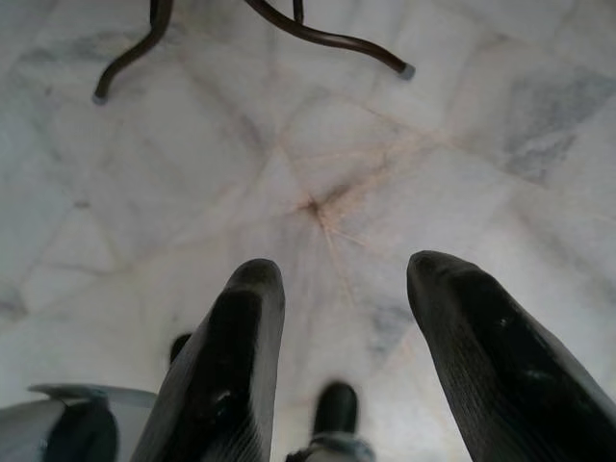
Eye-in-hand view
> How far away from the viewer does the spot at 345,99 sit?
756 millimeters
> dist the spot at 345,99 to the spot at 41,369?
762 millimeters
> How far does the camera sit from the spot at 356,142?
733 millimeters
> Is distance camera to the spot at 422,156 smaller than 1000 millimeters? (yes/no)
Yes
